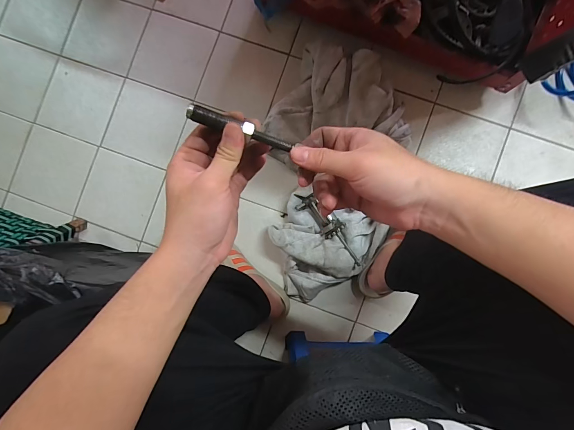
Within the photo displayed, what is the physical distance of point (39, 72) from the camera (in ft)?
2.910

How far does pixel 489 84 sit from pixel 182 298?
0.815m

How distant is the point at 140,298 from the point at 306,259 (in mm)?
488

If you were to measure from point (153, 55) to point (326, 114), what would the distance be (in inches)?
20.74

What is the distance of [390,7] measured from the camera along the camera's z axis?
2.276 feet

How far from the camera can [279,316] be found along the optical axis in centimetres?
73.6

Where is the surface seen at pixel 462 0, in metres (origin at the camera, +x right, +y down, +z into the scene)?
(0.405, -0.496, 0.715)

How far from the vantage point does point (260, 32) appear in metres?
0.850

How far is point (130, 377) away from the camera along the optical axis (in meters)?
0.256

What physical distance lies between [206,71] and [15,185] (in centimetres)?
62.3

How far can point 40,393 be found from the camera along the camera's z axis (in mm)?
239

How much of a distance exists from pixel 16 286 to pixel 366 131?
0.612m

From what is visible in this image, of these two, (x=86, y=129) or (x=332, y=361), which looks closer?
(x=332, y=361)

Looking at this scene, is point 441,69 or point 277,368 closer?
point 277,368

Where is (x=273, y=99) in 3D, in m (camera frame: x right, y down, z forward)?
(-0.036, -0.311, 0.831)

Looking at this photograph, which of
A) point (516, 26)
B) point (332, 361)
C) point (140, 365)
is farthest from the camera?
point (516, 26)

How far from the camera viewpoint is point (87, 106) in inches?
34.12

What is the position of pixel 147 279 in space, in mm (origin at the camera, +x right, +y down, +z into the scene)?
(-119, 55, 263)

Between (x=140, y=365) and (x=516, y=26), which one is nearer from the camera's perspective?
(x=140, y=365)

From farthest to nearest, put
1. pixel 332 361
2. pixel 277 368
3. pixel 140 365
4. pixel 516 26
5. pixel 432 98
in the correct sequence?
pixel 432 98 → pixel 516 26 → pixel 277 368 → pixel 332 361 → pixel 140 365

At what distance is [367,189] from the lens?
26.1 cm

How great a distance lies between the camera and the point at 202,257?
0.277 meters

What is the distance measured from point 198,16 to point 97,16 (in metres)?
0.300
